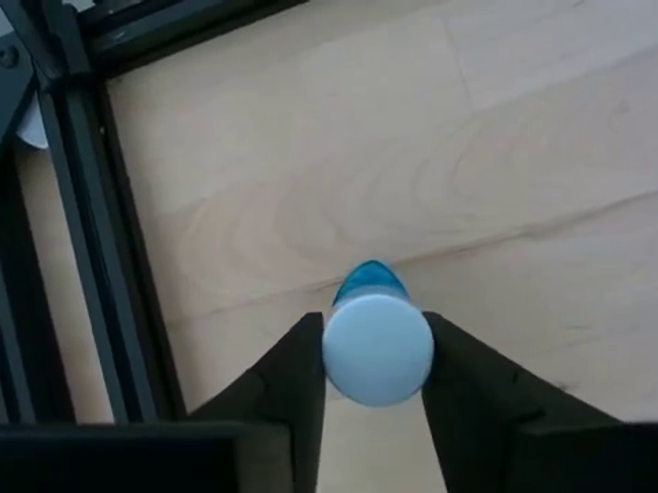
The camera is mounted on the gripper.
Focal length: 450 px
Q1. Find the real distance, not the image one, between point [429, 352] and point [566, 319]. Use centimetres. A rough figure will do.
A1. Approximately 11 centimetres

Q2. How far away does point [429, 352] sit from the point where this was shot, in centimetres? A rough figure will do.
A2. Approximately 9 centimetres

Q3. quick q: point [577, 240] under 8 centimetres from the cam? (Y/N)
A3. N

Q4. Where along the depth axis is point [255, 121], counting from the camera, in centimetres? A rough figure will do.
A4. Approximately 19 centimetres

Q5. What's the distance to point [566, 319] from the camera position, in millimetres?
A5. Approximately 166 millimetres

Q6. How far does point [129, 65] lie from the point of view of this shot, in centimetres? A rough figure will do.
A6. Approximately 19 centimetres

